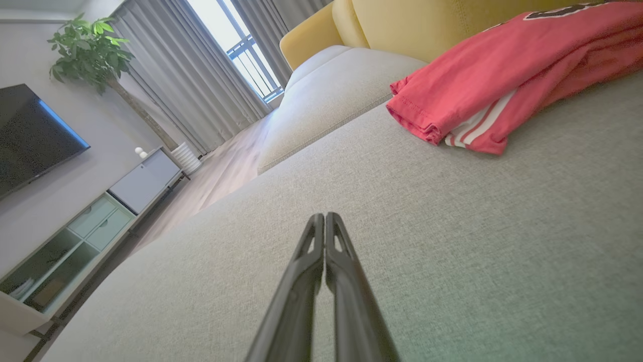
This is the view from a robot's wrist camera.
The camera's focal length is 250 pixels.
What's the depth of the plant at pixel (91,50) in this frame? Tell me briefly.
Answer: Close to 2.39 m.
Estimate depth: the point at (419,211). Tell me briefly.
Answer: 0.20 m from the camera.
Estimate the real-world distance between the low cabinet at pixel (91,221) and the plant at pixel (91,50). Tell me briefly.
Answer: ~1.89 m
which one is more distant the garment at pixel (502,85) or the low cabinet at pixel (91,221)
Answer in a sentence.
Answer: That would be the low cabinet.
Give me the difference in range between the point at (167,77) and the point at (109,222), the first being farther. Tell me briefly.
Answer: Around 1.42 m deeper.
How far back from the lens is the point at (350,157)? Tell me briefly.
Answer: Depth: 0.31 m.
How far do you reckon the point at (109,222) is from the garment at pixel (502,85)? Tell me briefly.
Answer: Best guess: 2.55 m.
